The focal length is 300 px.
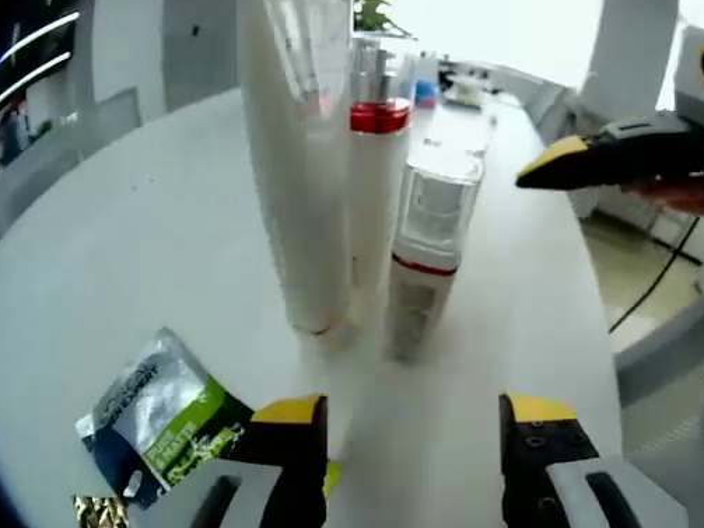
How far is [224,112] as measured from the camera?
2.181 feet

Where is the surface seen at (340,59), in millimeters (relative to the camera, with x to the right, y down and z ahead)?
(-7, -70, 86)

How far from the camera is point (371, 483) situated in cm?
11.7

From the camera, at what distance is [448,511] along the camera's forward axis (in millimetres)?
102

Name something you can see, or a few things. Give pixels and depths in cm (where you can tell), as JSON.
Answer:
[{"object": "red collar", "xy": [379, 118], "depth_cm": 12.2}, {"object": "small gold packet", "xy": [101, 521]}, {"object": "white tube", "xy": [298, 136], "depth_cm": 8.2}]

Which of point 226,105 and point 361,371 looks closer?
point 361,371

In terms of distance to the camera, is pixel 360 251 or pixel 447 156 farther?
pixel 360 251

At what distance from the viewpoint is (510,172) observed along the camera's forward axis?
383mm

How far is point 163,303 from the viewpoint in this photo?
0.662 ft

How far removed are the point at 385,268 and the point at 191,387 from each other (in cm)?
14.7

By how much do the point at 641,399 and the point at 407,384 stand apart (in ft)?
0.622

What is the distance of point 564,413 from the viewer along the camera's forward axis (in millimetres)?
70

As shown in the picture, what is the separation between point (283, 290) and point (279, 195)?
52 mm

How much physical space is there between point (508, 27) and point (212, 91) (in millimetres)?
2543

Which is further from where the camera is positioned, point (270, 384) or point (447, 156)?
point (270, 384)

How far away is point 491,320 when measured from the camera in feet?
0.624

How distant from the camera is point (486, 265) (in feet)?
0.759

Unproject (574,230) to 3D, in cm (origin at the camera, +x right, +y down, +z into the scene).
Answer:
(25.8, -4.2, 27.6)
